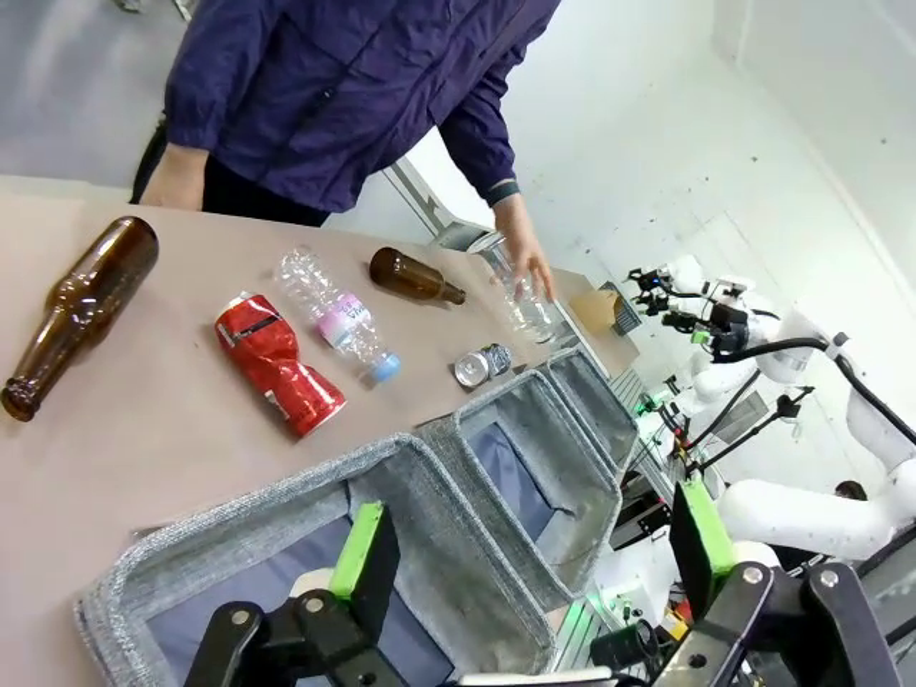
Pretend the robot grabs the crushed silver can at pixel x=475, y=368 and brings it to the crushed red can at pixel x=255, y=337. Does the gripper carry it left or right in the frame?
Left
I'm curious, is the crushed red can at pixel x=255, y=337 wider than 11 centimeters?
No
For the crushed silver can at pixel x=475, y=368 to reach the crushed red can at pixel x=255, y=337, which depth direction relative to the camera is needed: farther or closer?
Closer
